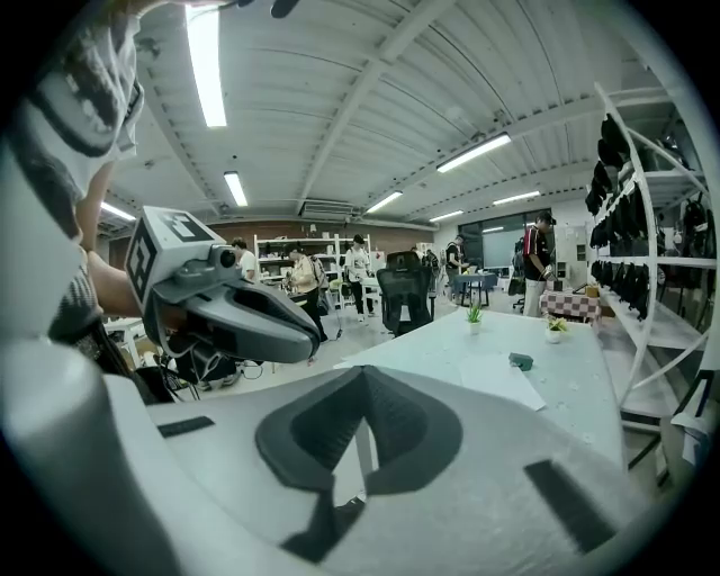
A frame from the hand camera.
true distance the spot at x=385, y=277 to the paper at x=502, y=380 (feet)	4.5
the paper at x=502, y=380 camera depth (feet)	0.9
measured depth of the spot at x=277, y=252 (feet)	12.4
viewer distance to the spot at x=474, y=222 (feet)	15.6
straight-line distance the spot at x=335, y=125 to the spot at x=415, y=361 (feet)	7.8
